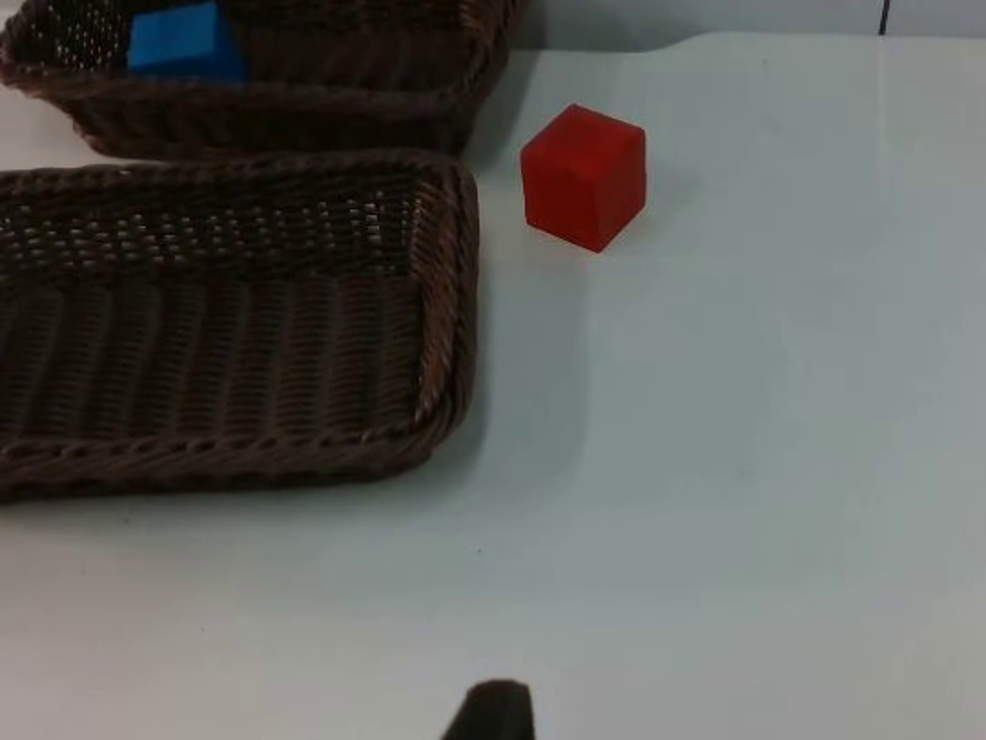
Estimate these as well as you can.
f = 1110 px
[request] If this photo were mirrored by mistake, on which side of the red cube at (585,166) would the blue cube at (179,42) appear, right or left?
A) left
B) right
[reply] B)
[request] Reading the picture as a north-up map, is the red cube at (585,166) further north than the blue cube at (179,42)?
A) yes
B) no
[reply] B)
